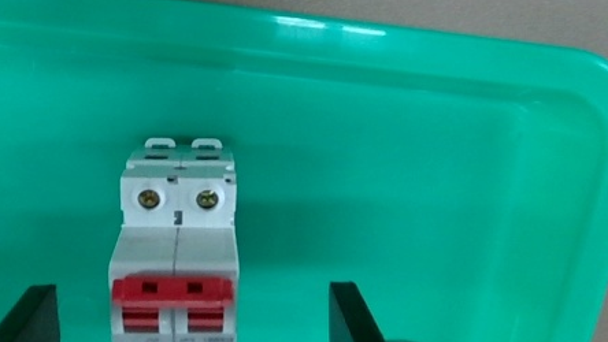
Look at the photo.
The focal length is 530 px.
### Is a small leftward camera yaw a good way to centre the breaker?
yes

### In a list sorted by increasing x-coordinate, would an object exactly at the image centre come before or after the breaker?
after

